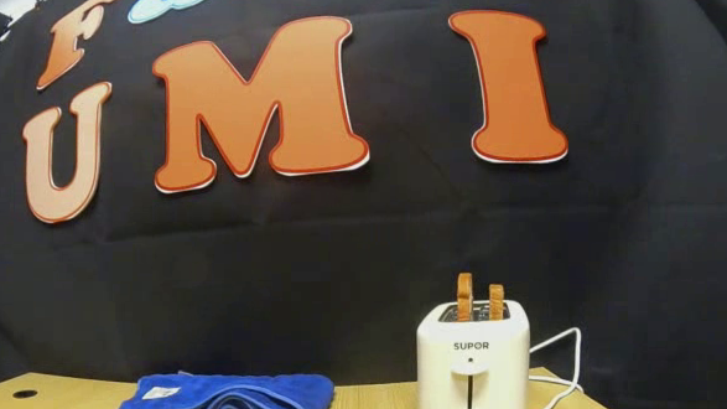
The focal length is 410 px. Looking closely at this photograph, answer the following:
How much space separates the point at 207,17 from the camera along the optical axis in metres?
0.660

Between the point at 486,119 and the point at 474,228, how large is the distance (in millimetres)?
175

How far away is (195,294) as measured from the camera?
0.589m

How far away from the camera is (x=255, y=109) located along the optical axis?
0.601 metres

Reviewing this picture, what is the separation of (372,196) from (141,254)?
405 mm

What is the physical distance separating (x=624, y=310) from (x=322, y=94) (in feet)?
1.898

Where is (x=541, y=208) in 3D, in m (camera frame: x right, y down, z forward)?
(0.249, -0.003, 0.519)

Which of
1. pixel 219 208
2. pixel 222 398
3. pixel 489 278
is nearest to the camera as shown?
pixel 222 398

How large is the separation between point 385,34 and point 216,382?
67.9cm

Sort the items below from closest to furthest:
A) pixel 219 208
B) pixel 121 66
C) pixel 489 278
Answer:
1. pixel 489 278
2. pixel 219 208
3. pixel 121 66

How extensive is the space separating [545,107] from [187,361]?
28.94 inches

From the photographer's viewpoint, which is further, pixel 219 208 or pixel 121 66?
pixel 121 66

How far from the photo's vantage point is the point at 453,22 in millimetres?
559

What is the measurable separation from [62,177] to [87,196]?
10.6cm

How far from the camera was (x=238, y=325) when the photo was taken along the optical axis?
58.0 centimetres

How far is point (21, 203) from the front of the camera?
642mm

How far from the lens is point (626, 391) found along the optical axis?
46.1cm

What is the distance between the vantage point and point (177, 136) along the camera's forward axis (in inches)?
24.39

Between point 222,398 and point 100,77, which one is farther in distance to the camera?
point 100,77

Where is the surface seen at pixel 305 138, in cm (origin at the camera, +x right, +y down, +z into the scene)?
(-8.3, -11.4, 58.1)

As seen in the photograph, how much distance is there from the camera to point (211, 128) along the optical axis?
0.612m

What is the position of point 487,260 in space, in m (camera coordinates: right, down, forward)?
(0.175, 0.083, 0.534)

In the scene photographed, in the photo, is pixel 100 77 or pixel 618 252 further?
pixel 100 77
